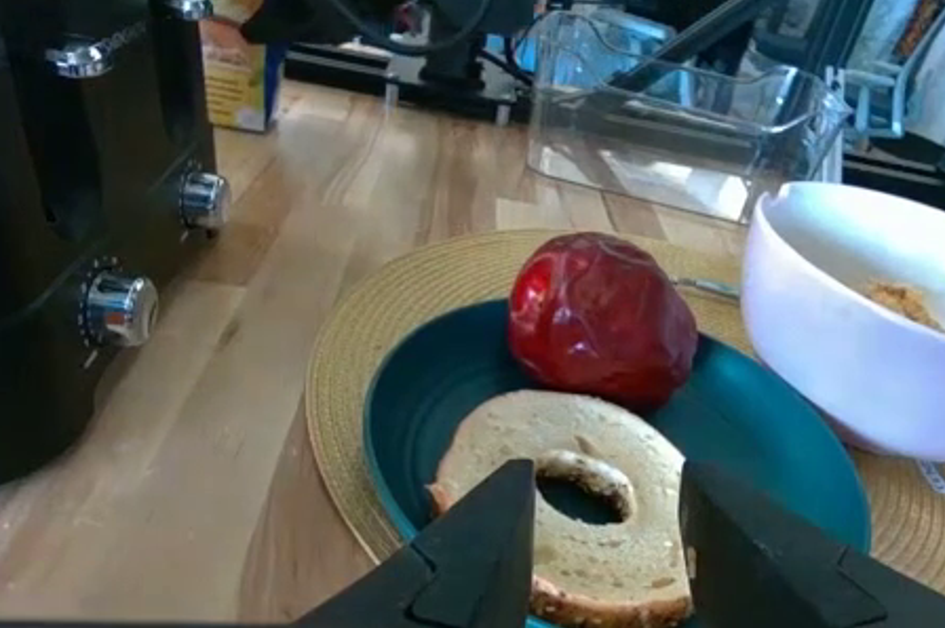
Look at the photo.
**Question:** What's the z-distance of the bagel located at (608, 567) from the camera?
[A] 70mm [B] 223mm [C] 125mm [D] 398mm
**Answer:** [B] 223mm

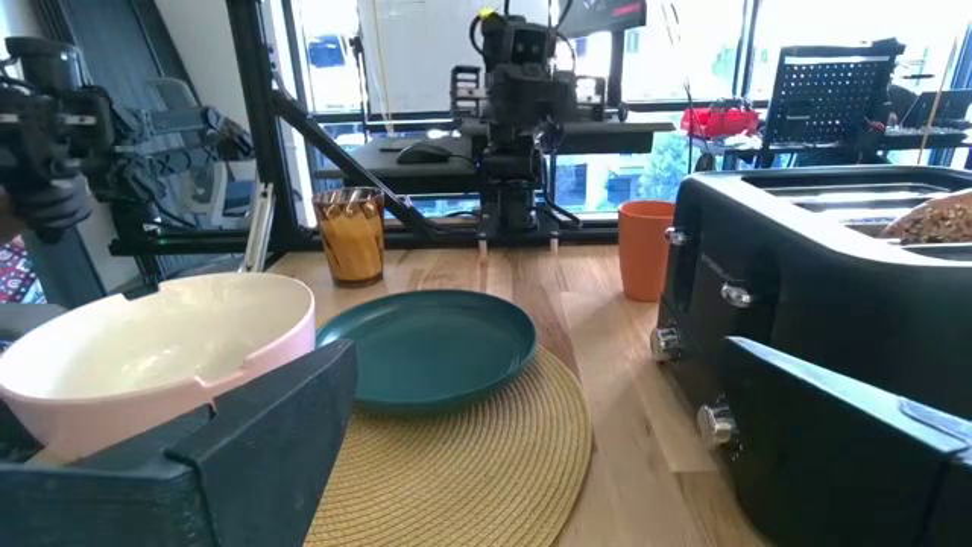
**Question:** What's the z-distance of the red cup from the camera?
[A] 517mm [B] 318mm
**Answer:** [A] 517mm

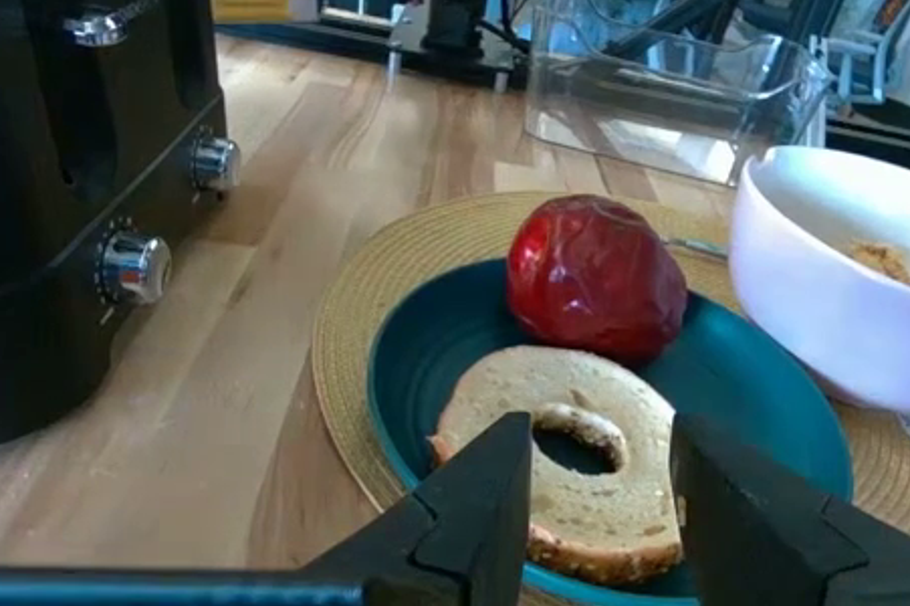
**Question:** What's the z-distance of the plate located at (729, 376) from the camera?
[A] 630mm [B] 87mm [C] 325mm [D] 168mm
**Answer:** [C] 325mm

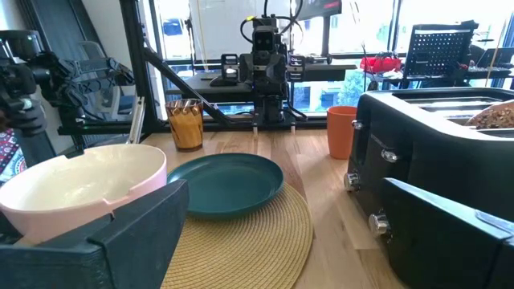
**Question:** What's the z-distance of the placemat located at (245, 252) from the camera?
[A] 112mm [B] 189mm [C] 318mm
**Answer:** [C] 318mm

